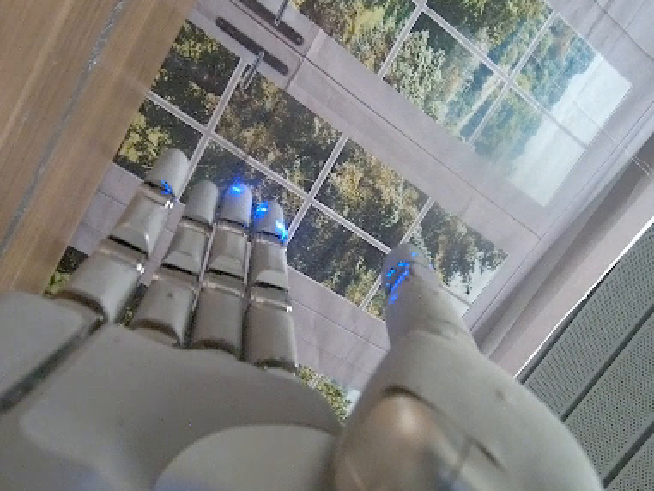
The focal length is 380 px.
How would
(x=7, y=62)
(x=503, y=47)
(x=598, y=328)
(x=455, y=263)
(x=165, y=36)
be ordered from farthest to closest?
(x=598, y=328) → (x=455, y=263) → (x=503, y=47) → (x=165, y=36) → (x=7, y=62)

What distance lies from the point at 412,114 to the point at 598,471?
1.195 meters

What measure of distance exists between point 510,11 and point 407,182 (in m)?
0.289

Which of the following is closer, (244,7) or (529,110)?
(244,7)

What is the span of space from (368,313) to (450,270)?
0.175 metres

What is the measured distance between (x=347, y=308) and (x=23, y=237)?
0.529 meters

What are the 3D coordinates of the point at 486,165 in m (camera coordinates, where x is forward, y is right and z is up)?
(0.730, 0.278, 0.130)

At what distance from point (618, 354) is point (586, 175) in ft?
2.756

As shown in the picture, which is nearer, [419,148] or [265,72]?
[265,72]

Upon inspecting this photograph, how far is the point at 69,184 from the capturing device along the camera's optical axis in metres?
0.430

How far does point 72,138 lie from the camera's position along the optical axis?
368 mm

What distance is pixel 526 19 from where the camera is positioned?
0.678m

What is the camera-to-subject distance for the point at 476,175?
73.1 cm

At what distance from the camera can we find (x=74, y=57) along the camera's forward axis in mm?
288

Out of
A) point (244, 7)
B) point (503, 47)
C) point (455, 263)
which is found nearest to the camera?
point (244, 7)

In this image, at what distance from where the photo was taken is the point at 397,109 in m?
0.667

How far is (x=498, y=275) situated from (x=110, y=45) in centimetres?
73.6

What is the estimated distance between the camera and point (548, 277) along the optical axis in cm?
81.1

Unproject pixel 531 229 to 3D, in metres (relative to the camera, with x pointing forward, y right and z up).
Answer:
(0.783, 0.380, 0.027)

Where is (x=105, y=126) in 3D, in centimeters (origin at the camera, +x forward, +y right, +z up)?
(44.8, -27.4, 13.6)

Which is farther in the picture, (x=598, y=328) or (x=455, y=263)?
(x=598, y=328)

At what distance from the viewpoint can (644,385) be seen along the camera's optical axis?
125.1cm

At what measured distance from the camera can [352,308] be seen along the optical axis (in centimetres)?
74.6
